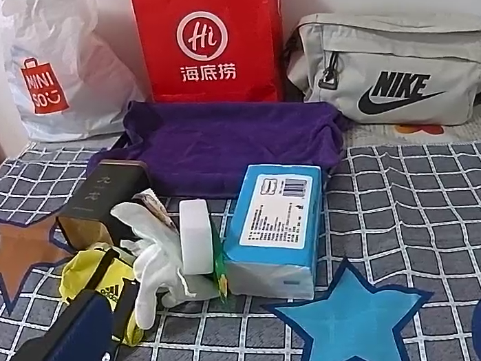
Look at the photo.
With the gripper at the image centre, which of its sides is more likely to bump the checkered cloth located at x=461, y=222, right or left?
A. left B. right
Answer:
B. right
To move the checkered cloth located at x=461, y=222 off the picture by the shortest route, should it be slid left or right?
A. right B. left
Answer:
A. right
